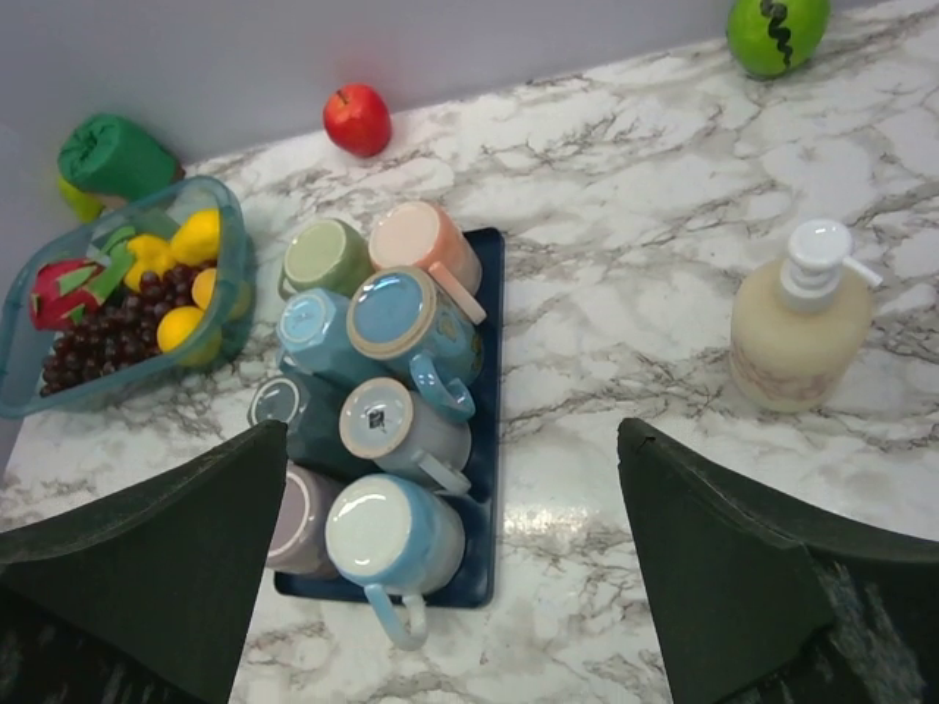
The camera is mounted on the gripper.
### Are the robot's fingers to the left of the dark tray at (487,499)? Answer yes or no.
Yes

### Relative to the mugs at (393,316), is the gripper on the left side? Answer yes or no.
No

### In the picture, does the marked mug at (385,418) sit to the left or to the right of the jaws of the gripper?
Left

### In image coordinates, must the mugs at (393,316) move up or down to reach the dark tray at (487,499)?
Down

